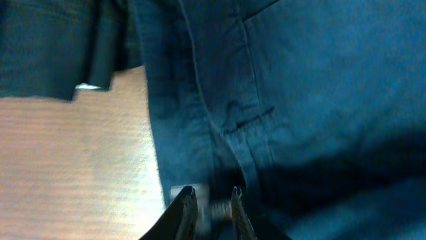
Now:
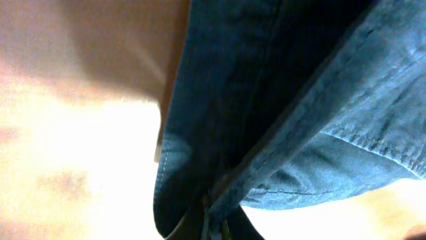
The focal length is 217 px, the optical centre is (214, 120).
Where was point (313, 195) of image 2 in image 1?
out of view
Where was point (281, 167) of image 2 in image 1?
out of view
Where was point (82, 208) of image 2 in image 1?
out of view
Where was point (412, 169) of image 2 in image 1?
out of view
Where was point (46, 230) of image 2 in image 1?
out of view
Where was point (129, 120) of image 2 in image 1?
out of view
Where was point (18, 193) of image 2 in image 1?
out of view
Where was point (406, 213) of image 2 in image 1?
out of view
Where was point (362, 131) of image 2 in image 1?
out of view
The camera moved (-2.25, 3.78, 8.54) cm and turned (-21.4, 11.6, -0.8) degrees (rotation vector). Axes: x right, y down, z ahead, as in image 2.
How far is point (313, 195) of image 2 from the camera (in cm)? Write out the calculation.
In image 1: out of view, so can't triangulate
Estimated depth ≈ 17.5 cm
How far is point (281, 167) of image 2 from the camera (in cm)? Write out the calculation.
In image 1: out of view, so can't triangulate
Estimated depth ≈ 14.9 cm
